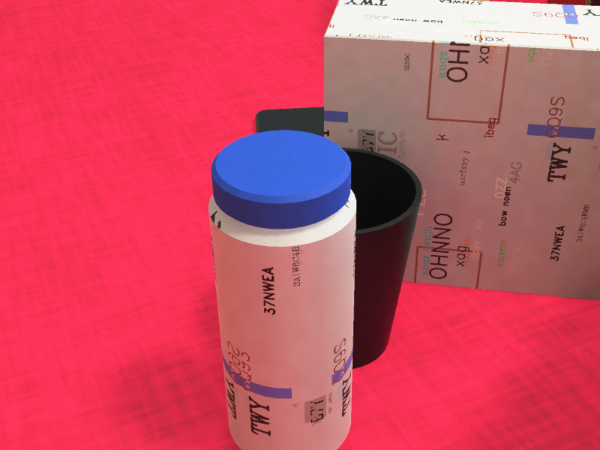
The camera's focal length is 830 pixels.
**Tell me the distance between the camera and the jar located at (285, 288). Reply in plain English.**
The photo places the jar located at (285, 288) at a depth of 330 millimeters.

**Tell me the distance between the camera and point (313, 262). Reply in plain English.**
The photo places point (313, 262) at a depth of 326 millimeters.

**Tell me the distance between the camera and point (250, 361). Reply in plain English.**
The photo places point (250, 361) at a depth of 357 millimeters.

**Tell me the distance between the camera and point (501, 243). Reply in plain English.**
The photo places point (501, 243) at a depth of 483 millimeters.

**Tell me the distance between the camera and point (283, 281). Reply in plain English.**
The photo places point (283, 281) at a depth of 328 millimeters.

**Tell me the distance between the camera and point (175, 440). Reply in plain English.**
The photo places point (175, 440) at a depth of 412 millimeters.

**What distance is point (353, 17) from the camera at? Reply in plain English.**
Along the camera's viewing axis, point (353, 17) is 451 millimeters out.

**Point (572, 230) — depth? Reply in plain English.**
Point (572, 230) has a depth from the camera of 470 millimeters.

